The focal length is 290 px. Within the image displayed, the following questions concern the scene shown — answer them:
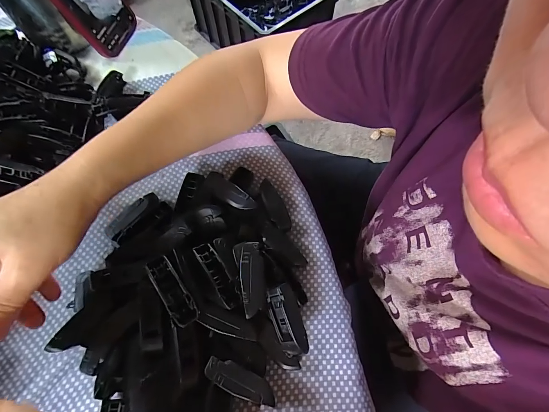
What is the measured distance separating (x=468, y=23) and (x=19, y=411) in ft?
1.100

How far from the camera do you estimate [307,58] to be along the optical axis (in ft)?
0.818

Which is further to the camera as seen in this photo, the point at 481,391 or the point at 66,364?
the point at 66,364

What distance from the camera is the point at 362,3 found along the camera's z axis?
173.2cm

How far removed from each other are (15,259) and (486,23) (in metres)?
0.315

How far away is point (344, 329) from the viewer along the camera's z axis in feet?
0.827

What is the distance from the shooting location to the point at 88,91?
0.339 metres

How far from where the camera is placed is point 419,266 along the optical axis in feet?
0.865

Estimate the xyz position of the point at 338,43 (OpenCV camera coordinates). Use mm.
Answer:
(52, -132, 237)

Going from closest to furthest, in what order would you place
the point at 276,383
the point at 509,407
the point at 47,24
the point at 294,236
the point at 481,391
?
the point at 509,407 < the point at 481,391 < the point at 276,383 < the point at 294,236 < the point at 47,24

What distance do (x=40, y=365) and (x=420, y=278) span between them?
33.0 centimetres

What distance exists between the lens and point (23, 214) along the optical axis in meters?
0.169

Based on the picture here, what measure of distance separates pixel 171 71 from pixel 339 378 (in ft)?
1.232

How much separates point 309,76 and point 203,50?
5.025 ft

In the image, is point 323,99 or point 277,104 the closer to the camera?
point 323,99

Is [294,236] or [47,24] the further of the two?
[47,24]

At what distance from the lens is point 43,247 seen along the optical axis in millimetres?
173

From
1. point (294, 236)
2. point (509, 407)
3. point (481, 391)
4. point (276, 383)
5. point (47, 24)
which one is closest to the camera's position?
point (509, 407)

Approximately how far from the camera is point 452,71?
0.196 metres

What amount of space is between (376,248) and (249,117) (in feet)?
0.639

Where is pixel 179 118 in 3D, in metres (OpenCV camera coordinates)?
(-0.078, -0.071, 0.238)

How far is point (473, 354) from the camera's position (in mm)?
197

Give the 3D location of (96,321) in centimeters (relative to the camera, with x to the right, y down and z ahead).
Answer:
(-13.8, 8.9, 22.4)
